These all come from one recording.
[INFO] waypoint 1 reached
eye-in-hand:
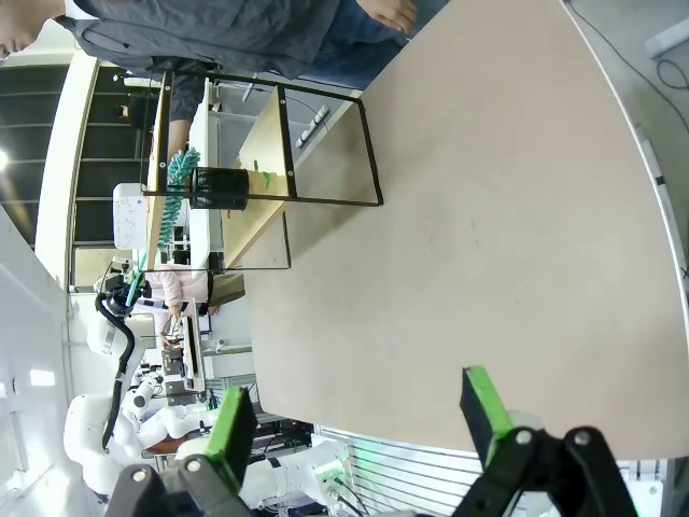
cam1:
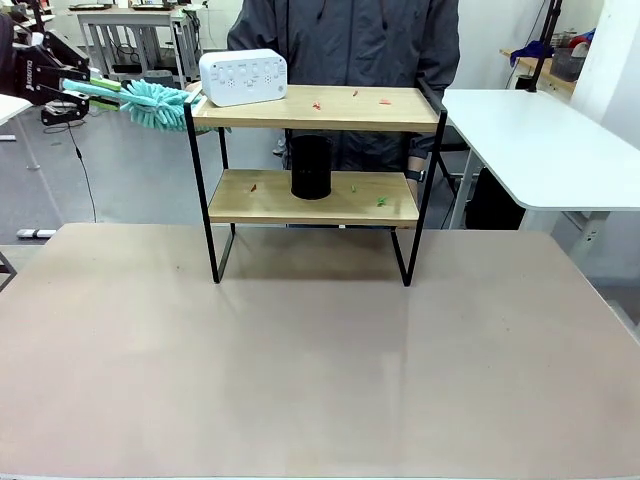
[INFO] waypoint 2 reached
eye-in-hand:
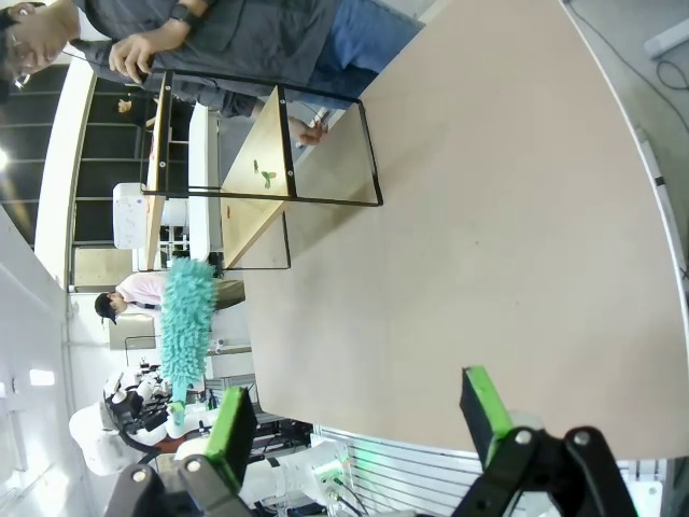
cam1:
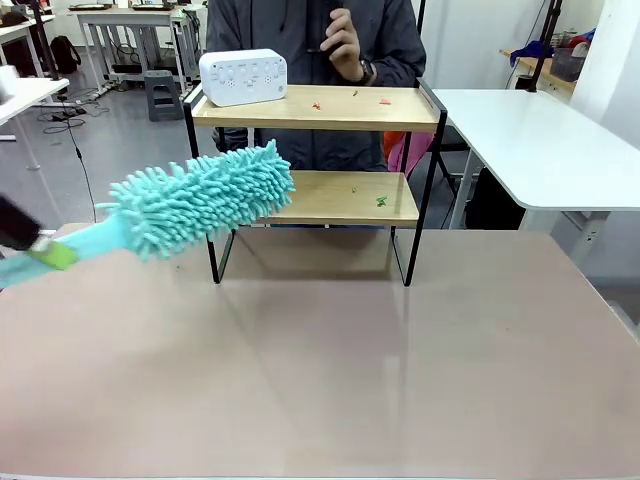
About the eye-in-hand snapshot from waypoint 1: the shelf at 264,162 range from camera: 61 cm.
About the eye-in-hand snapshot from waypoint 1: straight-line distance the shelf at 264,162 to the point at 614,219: 51 cm.
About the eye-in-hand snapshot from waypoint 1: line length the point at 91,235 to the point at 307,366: 628 cm.
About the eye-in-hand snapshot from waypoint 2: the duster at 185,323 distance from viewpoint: 72 cm.
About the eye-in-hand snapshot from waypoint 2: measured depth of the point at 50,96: 516 cm.
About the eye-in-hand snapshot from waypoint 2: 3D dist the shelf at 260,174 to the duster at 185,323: 33 cm.
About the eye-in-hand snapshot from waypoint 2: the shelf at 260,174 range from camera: 62 cm.
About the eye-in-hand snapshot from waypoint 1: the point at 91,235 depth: 551 cm.
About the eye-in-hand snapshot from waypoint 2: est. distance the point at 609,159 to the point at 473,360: 29 cm.
